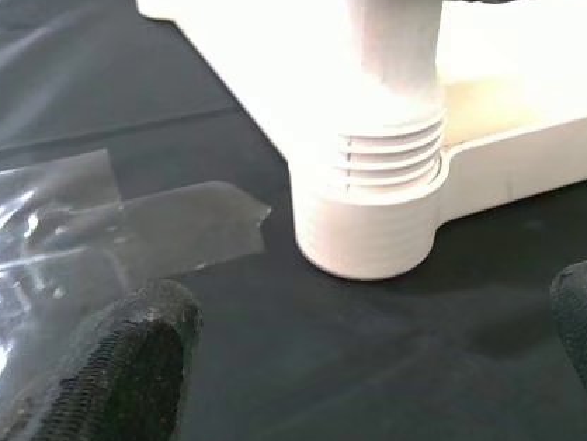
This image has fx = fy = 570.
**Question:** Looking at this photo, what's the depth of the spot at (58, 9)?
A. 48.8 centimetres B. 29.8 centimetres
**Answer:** A. 48.8 centimetres

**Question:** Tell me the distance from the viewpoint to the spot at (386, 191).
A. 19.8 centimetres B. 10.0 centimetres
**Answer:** A. 19.8 centimetres

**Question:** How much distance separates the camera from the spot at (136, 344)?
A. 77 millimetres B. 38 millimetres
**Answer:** A. 77 millimetres

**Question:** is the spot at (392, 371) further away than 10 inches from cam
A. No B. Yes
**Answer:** A. No

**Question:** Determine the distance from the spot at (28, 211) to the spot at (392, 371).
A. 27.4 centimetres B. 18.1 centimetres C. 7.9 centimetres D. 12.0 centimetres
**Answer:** B. 18.1 centimetres

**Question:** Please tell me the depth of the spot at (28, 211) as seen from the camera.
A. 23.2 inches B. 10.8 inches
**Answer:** B. 10.8 inches

